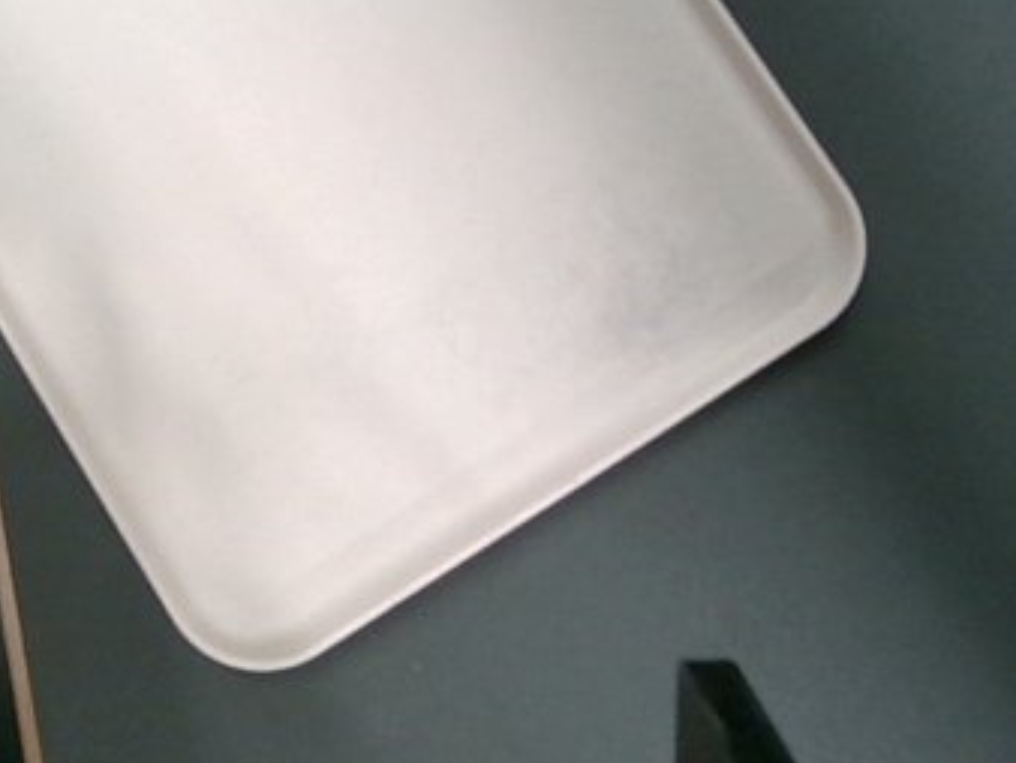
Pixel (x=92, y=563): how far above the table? 0.0cm.
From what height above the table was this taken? 40.1cm.
